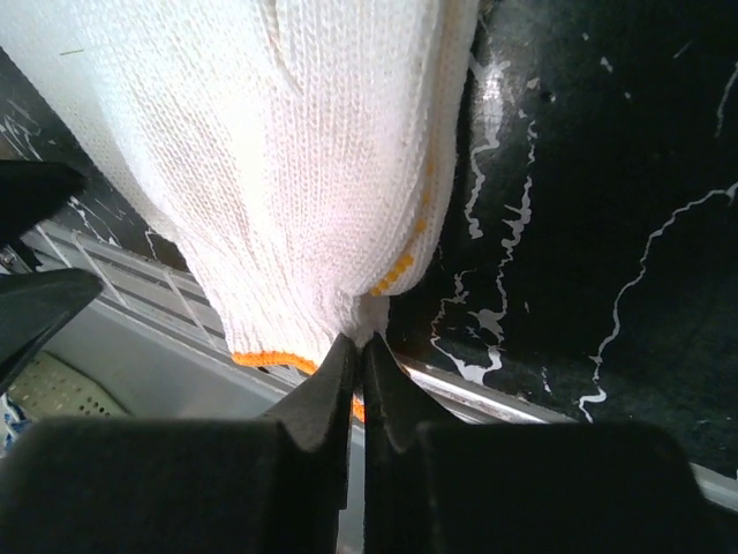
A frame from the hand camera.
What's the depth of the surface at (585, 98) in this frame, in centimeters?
7.6 centimetres.
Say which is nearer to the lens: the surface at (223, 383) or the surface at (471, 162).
The surface at (471, 162).
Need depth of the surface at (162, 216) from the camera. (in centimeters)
14.3 centimetres.
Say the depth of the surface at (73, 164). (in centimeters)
20.6 centimetres.
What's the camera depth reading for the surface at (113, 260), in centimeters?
26.8 centimetres.
